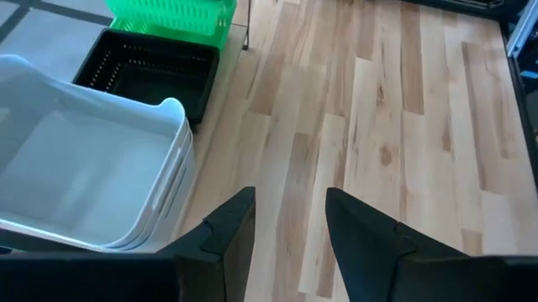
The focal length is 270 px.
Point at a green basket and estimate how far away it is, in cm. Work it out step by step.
Pixel: (172, 17)
Edge pixels: (118, 18), (231, 18)
Size in pixels = 231 - 118 = 113 px
Actual size ~ 17.4 cm
Distance = focal length * actual size / size in pixels = 270 * 17.4 / 113 = 41.6 cm
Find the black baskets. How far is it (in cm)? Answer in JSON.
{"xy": [151, 71], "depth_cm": 44.1}
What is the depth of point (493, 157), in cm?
45.6
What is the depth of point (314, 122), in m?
0.45
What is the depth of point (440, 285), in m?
0.05
